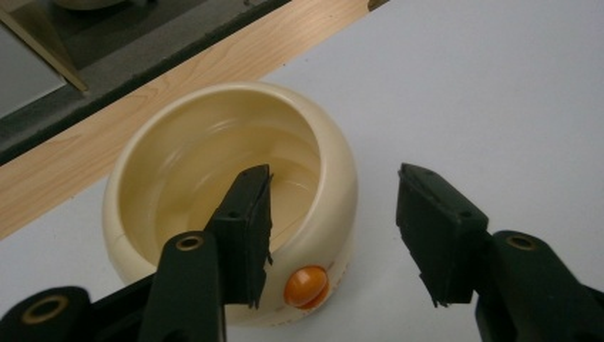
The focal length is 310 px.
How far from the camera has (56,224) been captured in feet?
0.741

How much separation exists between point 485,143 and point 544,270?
0.183 meters

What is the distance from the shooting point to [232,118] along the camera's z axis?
0.155 metres

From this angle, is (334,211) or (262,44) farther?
(262,44)

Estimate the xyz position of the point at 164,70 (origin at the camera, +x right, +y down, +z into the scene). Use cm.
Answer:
(-55.1, -40.3, 123.0)

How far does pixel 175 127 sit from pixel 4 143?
138.1 cm

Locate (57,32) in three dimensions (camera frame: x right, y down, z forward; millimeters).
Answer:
(-1126, -640, 1411)

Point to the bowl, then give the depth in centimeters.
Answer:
(177, 164), 15.2 centimeters

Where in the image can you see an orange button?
(306,285)

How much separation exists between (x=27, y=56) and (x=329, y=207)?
134.3cm

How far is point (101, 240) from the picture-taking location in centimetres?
21.6

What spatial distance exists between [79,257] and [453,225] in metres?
0.241

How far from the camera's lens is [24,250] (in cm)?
21.9

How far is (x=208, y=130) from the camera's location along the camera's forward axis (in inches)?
6.14

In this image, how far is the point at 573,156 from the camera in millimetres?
206

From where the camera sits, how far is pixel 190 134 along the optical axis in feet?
0.491

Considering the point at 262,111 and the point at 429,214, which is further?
the point at 262,111

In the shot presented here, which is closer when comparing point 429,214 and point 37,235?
point 429,214

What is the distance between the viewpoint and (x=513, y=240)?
69mm
